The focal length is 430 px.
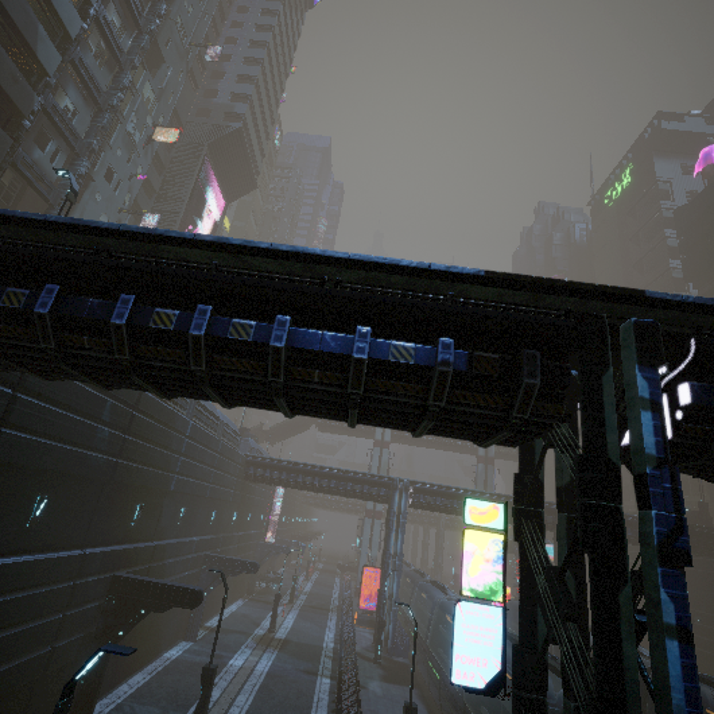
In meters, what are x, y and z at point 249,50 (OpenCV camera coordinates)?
(-12.70, -36.13, 49.27)

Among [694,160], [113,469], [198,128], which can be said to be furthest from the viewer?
[694,160]

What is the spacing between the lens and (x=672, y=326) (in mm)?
7453

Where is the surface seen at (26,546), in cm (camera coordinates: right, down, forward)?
(-963, 548, 1234)

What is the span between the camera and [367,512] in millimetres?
56288

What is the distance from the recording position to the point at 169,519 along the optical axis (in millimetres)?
22257

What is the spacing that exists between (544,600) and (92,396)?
13.9 m

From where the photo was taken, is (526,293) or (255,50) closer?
(526,293)

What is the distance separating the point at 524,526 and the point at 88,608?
52.7 ft

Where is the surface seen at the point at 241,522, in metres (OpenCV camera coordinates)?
(-10.26, 14.52, 38.16)

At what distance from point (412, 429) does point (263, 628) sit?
31.7 metres

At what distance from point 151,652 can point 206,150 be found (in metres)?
43.6

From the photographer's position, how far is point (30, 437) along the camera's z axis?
11584mm

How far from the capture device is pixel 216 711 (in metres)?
18.6

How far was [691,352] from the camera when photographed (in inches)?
274

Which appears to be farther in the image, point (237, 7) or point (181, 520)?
point (237, 7)

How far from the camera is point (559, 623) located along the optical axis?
262 inches

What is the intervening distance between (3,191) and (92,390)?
65.2 feet

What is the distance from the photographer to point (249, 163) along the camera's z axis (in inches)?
1953

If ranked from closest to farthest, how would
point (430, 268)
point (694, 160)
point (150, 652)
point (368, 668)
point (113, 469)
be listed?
point (430, 268), point (113, 469), point (150, 652), point (368, 668), point (694, 160)

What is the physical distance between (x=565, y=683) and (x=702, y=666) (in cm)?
4301

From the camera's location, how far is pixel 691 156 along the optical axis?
78785 mm

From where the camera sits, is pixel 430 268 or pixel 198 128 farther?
pixel 198 128
